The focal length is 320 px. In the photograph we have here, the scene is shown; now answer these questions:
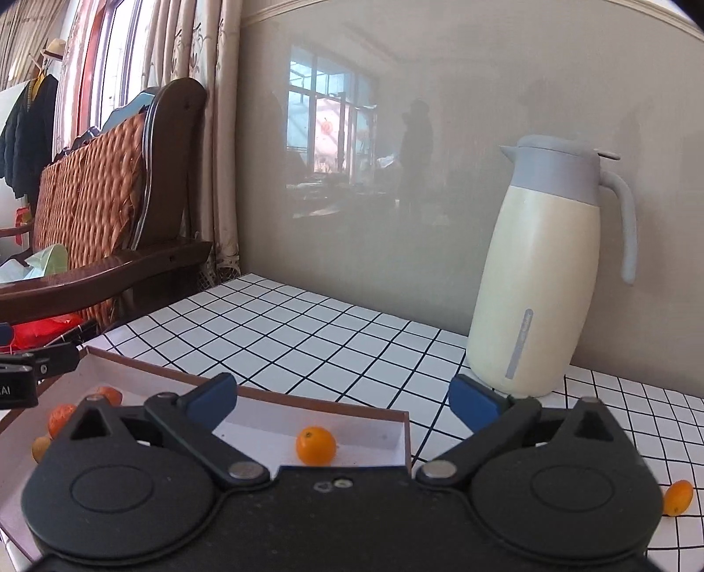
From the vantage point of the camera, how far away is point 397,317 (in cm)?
48.5

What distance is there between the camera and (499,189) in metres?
0.39

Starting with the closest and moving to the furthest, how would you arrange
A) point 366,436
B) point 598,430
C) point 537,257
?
point 598,430 < point 366,436 < point 537,257

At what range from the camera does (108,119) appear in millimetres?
671

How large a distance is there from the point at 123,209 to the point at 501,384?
26.57 inches

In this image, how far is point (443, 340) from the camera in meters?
0.43

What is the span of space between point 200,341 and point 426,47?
1.702 feet

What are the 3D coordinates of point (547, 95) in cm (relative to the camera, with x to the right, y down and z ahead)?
(26.5, -26.4, 30.6)

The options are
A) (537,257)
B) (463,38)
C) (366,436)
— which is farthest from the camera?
(463,38)

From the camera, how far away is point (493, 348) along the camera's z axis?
31.8 centimetres

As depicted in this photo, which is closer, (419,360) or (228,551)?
(228,551)

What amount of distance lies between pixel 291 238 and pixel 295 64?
0.33m

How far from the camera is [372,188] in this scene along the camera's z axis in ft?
1.59

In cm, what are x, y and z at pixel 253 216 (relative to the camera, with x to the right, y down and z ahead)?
(-18.1, -16.3, 62.7)

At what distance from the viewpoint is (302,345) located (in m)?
0.40

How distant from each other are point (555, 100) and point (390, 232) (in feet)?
1.05

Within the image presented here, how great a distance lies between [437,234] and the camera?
452 millimetres

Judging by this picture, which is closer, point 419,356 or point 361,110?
point 419,356

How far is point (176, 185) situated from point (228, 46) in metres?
0.30

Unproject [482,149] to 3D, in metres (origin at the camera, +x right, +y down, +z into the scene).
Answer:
(0.186, -0.199, 0.380)

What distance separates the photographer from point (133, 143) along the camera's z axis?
499 mm

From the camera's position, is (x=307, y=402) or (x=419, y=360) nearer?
(x=307, y=402)

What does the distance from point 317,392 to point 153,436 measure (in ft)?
0.85
